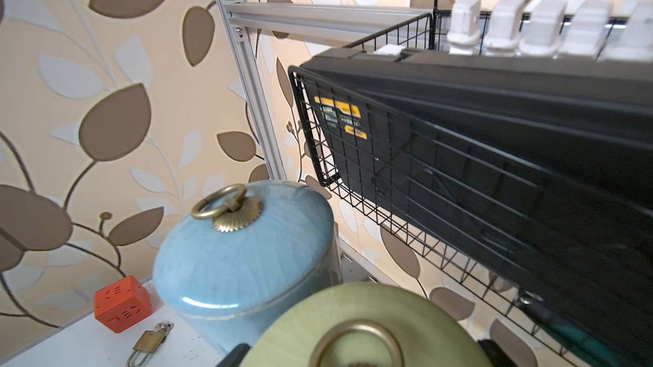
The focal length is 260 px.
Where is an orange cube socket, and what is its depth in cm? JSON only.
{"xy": [123, 306], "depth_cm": 46.0}
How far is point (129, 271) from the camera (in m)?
0.585
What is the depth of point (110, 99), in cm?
45.4
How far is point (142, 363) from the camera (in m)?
0.437
